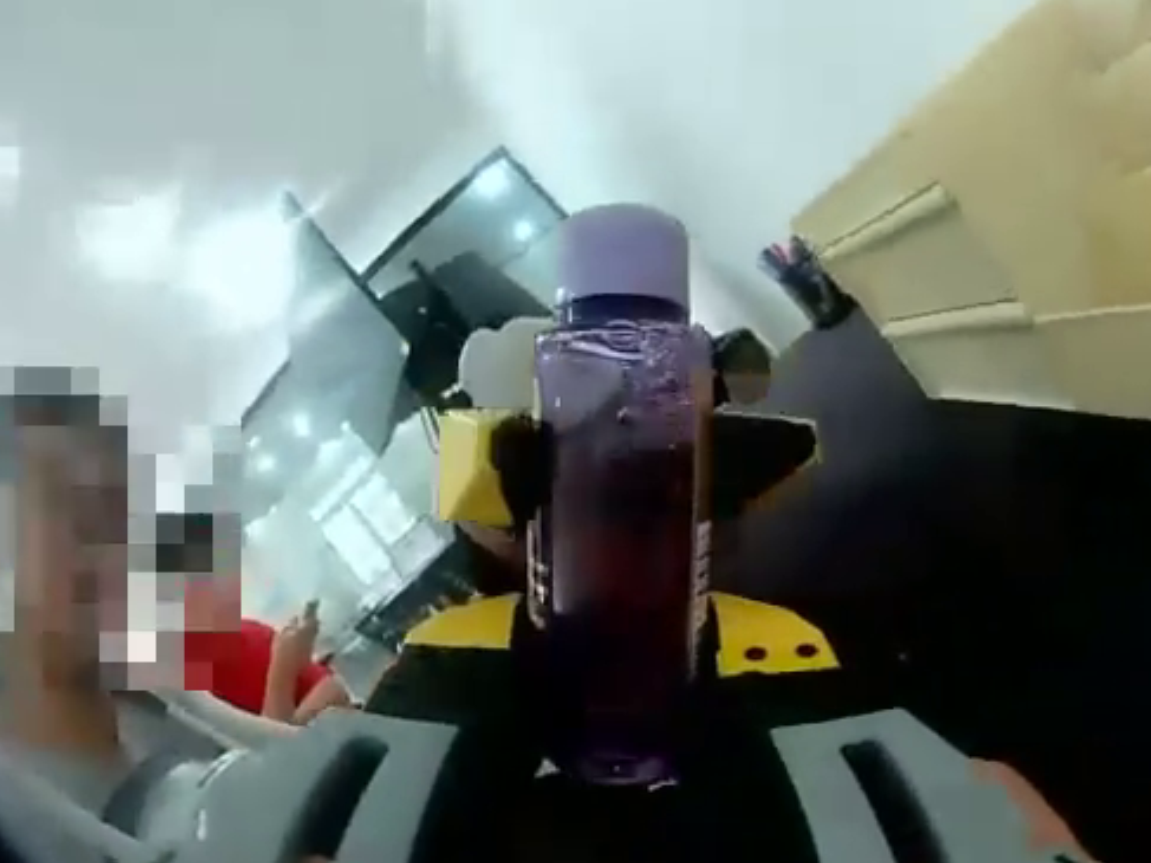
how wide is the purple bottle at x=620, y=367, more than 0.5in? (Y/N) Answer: Y
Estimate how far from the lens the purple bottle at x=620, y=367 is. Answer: The depth is 89mm.
